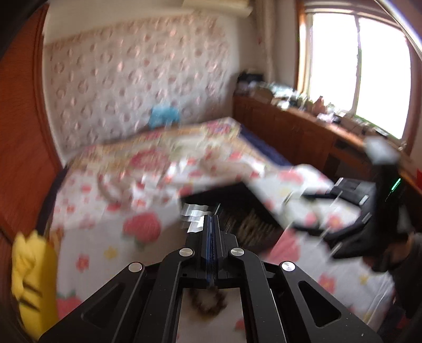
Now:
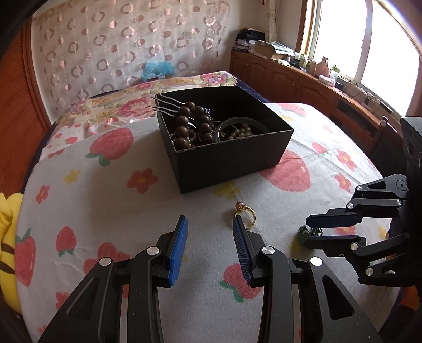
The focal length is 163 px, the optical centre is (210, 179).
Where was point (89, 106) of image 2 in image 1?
[100, 153]
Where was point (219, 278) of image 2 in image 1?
[234, 327]
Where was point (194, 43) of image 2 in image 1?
[197, 89]
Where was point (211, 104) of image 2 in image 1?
[223, 196]
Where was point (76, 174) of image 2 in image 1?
[114, 252]
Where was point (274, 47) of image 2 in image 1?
[272, 92]
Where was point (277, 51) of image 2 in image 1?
[275, 96]
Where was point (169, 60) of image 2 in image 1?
[175, 106]
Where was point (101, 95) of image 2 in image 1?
[111, 142]
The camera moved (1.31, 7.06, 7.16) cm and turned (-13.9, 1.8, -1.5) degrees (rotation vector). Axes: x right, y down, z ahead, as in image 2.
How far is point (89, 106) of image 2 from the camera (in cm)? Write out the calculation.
In image 1: (100, 153)
Lens distortion: too large to triangulate
Depth by eye ≈ 83.4 cm
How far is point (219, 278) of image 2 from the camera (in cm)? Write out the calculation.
In image 1: (234, 327)
Lens distortion: too large to triangulate
Depth by eye ≈ 11.3 cm
